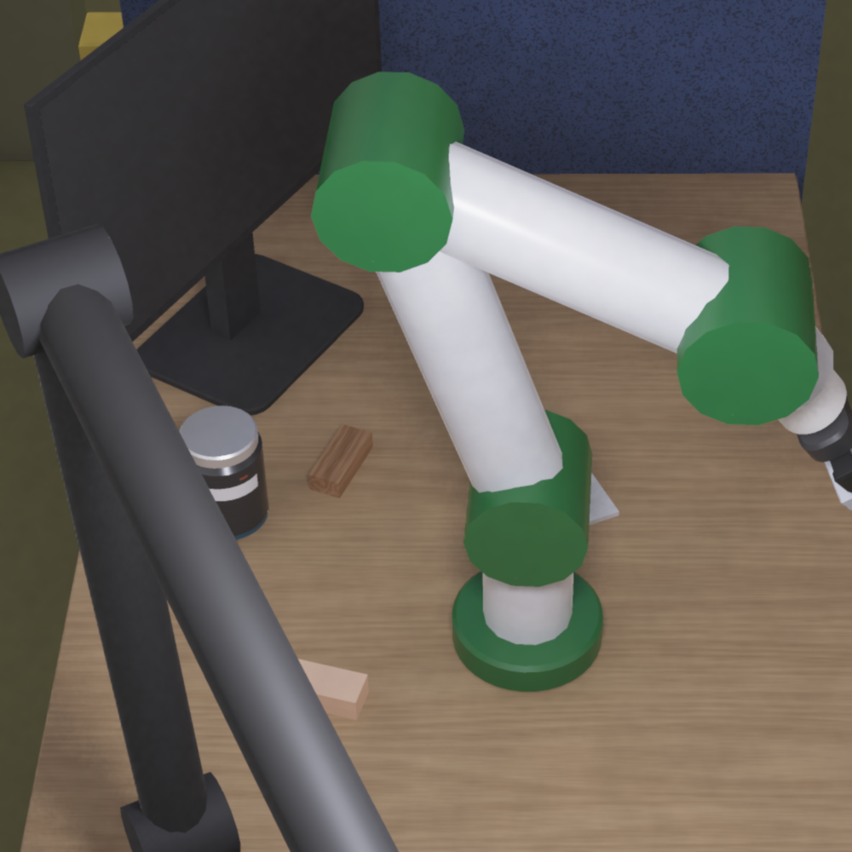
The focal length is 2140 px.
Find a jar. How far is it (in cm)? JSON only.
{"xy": [230, 464], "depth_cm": 200.0}
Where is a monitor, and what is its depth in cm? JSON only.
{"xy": [205, 175], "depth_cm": 209.3}
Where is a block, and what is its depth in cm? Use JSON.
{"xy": [337, 688], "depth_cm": 190.3}
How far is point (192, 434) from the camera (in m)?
2.015
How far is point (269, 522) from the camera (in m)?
2.089
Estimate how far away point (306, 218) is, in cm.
243.8
